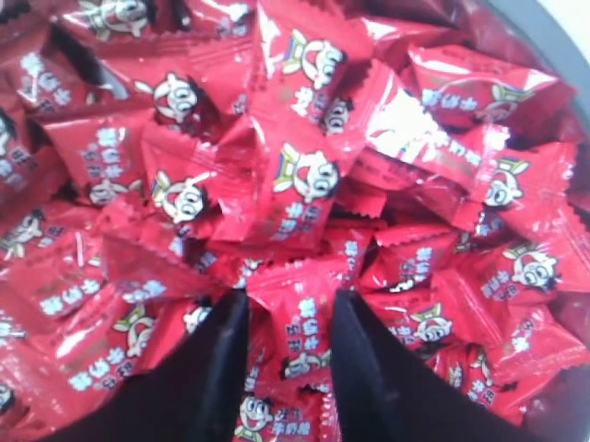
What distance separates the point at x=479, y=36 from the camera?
about 0.118 meters
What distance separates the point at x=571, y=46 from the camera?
about 0.112 meters
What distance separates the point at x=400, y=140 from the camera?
about 0.116 meters
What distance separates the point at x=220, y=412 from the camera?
about 0.081 meters
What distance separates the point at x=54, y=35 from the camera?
about 0.111 meters
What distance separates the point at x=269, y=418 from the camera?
about 0.151 meters
